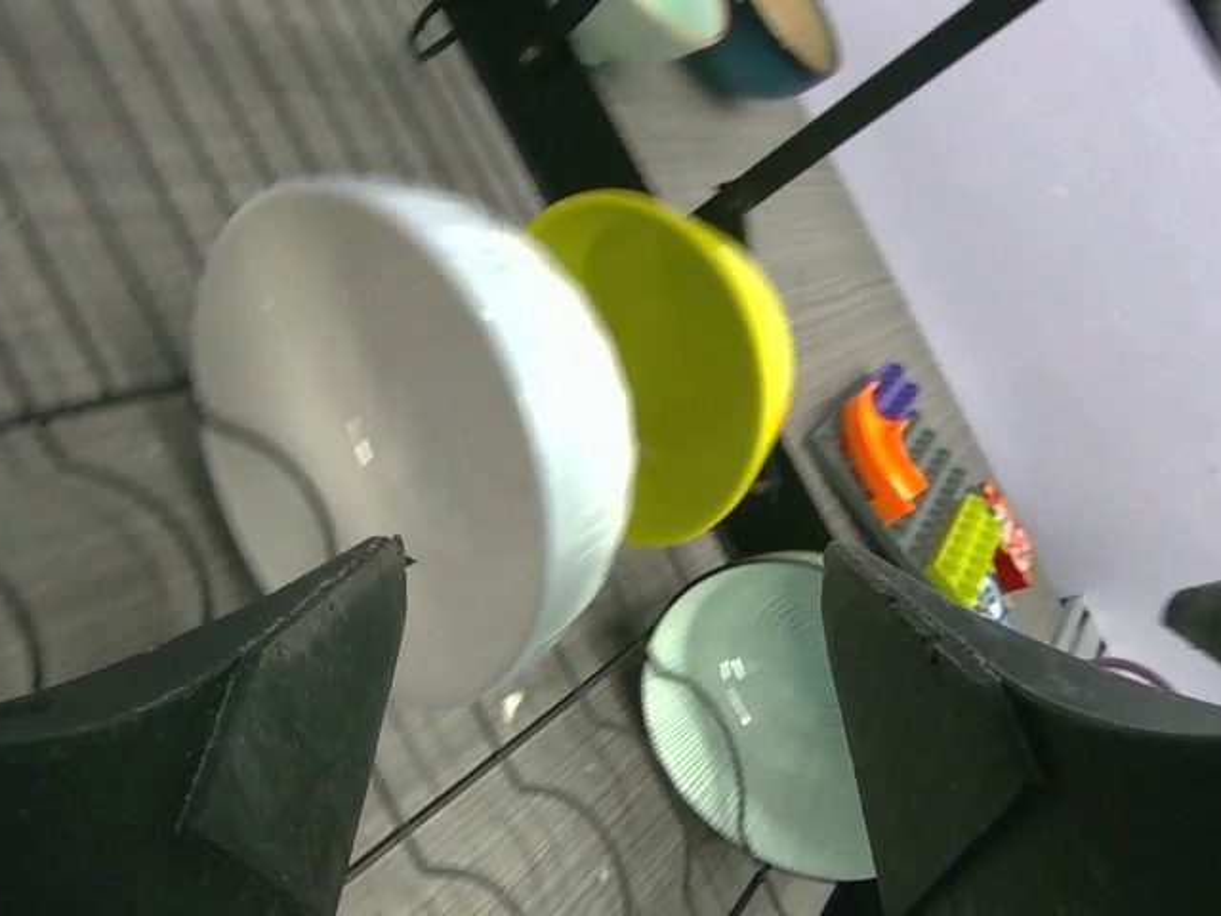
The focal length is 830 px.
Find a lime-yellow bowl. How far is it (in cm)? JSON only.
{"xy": [674, 281], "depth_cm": 25.3}
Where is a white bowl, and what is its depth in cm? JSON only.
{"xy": [409, 382], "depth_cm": 17.0}
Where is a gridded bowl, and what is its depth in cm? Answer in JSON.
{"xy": [741, 701], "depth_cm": 30.6}
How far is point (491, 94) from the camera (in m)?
0.380
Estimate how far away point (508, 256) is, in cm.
16.0
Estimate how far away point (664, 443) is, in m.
0.276
